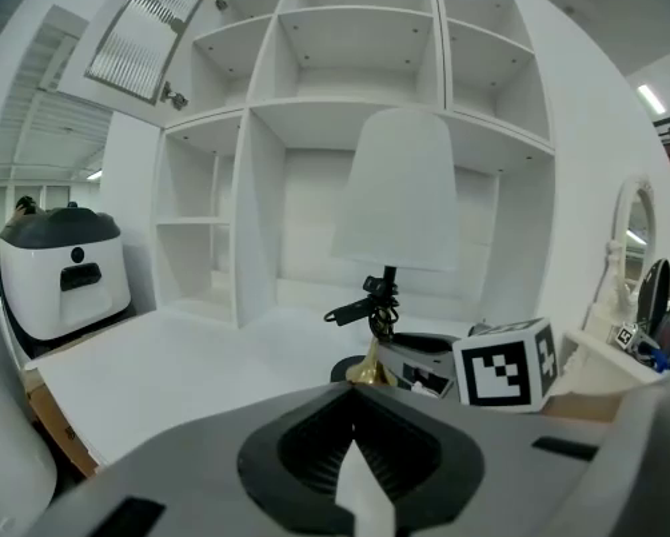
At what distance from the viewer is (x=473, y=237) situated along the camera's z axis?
0.558 meters

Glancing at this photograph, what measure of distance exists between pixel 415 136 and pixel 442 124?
1.60 inches

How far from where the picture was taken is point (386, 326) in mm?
262

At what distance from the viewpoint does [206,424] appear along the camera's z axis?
0.054 m

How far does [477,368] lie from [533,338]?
0.050 meters

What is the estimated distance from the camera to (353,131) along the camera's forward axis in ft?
1.485

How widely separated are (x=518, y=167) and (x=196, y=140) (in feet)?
2.953

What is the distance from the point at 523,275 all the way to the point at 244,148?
2.400 feet

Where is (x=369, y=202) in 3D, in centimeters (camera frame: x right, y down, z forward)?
(3.4, -6.8, 19.8)

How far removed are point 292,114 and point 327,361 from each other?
0.531 metres

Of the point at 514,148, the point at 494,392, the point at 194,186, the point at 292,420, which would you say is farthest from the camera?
the point at 194,186

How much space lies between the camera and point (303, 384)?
29.6 centimetres

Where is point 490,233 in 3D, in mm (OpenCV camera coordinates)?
(500, -122, 543)

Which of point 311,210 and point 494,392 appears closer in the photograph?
point 494,392

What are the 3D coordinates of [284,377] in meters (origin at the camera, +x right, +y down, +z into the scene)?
(-0.086, 0.182, 0.308)

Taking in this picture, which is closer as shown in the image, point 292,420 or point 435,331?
point 292,420

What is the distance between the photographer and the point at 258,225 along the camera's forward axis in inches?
19.84

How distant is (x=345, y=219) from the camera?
21.7 cm

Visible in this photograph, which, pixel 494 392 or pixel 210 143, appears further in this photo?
pixel 210 143

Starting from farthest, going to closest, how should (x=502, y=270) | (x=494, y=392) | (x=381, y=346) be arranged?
1. (x=502, y=270)
2. (x=381, y=346)
3. (x=494, y=392)

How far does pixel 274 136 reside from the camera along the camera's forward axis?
1.622 feet

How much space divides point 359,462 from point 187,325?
481mm

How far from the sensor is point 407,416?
6.2cm
